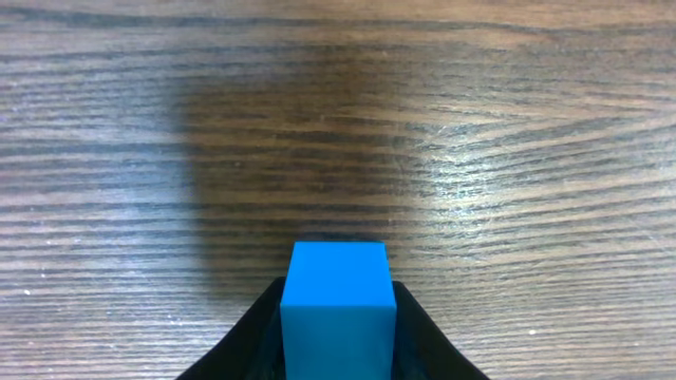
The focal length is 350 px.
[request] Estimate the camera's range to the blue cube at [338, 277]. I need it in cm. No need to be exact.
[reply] around 8 cm
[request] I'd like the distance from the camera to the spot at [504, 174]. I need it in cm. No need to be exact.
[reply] around 9 cm
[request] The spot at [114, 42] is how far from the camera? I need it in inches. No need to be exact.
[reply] around 3 in
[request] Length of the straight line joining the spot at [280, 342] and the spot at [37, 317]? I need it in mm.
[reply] around 90 mm
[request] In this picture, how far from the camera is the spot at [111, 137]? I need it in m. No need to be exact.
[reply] around 0.09 m
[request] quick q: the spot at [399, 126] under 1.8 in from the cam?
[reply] no
